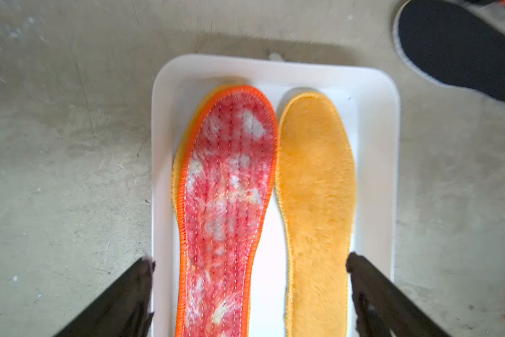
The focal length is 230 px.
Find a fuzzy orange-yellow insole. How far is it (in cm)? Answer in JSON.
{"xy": [315, 187], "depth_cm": 20.4}
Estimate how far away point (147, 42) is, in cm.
18.4
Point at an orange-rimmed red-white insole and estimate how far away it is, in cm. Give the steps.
Position in the image: (226, 187)
Opposite edges: (176, 213), (263, 224)
Size in the image = sqrt((263 - 176)**2 + (224 - 213)**2) = 88 px
Physical size ~ 6.5 cm
Distance = focal length * physical size / size in the image = 230 * 6.5 / 88 = 17.0 cm
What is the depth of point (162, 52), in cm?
18.7
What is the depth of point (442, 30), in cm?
23.4
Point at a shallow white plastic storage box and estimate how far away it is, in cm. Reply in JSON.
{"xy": [377, 93], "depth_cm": 19.3}
